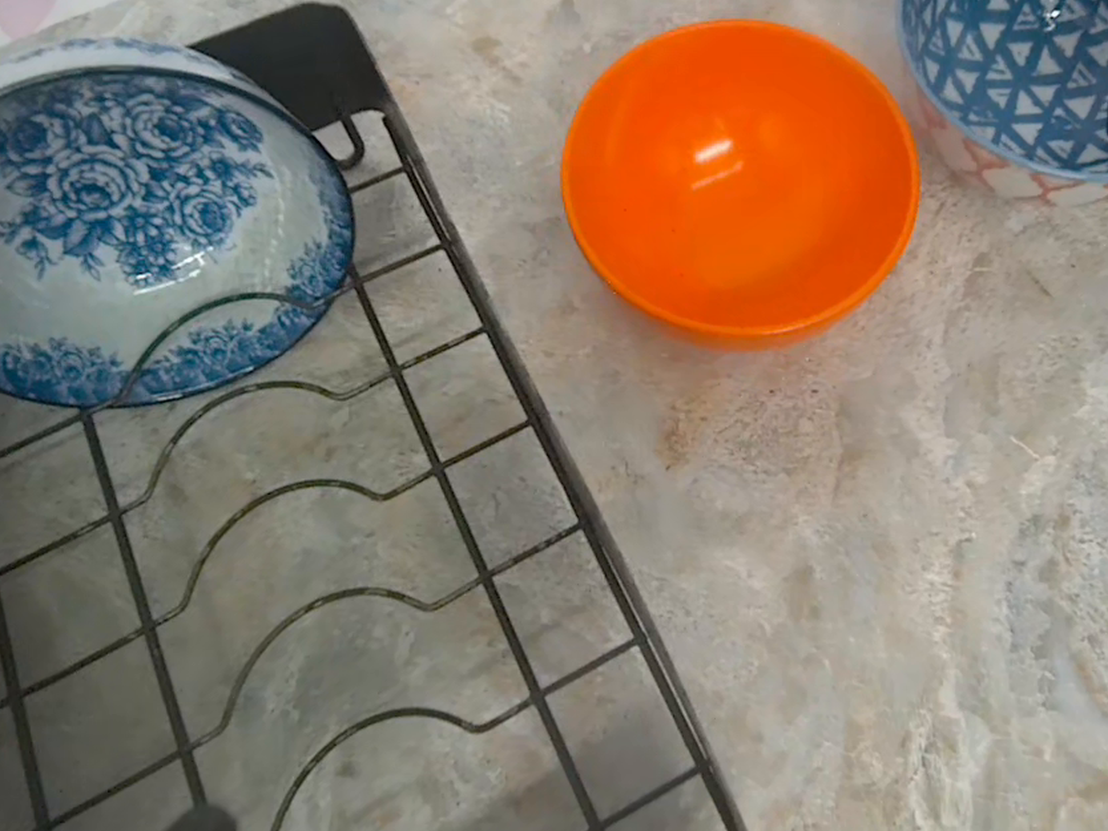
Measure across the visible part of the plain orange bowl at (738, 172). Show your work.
Actual size ≈ 11.3 cm
Edge pixels: (583, 101), (898, 259)
Size in pixels = √((898 − 583)² + (259 − 101)²) = 352 px
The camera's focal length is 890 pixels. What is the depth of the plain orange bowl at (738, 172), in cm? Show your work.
Depth = focal length × actual size ÷ size in pixels = 890 × 11.3 ÷ 352 = 28.6 cm
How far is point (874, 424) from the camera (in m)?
0.306
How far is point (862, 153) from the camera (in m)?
0.298
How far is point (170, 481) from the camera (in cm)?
29.7
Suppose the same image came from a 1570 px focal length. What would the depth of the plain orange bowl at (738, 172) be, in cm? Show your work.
Depth = focal length × actual size ÷ size in pixels = 1570 × 11.3 ÷ 352 = 50.4 cm
